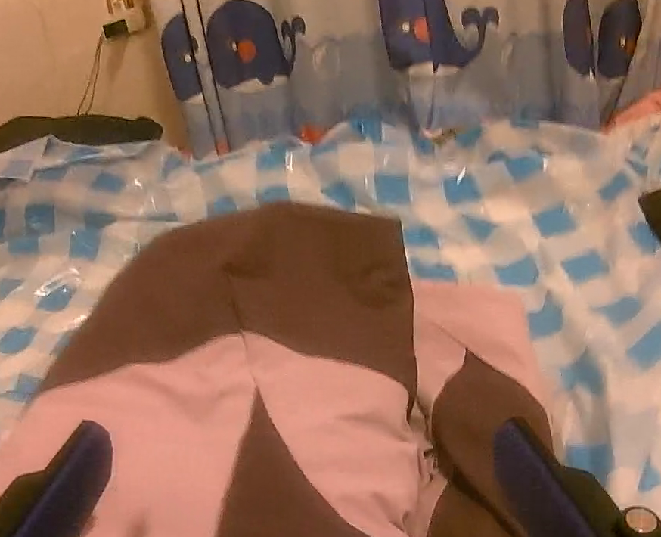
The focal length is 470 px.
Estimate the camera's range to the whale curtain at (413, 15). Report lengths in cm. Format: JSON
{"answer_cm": 89.4}
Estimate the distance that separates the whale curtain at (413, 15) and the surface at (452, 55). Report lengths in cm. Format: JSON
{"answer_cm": 12.3}
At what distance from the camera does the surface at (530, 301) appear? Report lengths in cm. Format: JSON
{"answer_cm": 47.6}
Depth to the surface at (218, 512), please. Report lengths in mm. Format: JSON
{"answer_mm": 127}
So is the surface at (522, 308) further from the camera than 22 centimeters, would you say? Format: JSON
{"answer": true}
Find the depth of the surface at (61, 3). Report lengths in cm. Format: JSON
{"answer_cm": 109.1}
